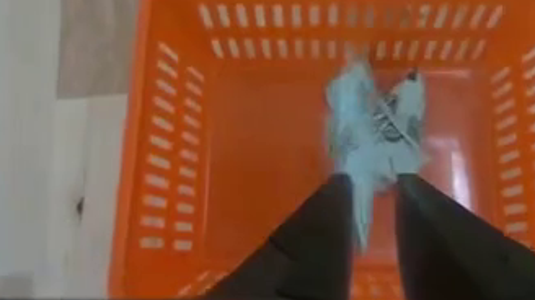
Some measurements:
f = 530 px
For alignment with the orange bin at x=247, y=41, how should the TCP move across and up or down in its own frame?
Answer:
1.7 in to the left, then 0.1 in up
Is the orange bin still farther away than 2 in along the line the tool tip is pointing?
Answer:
yes
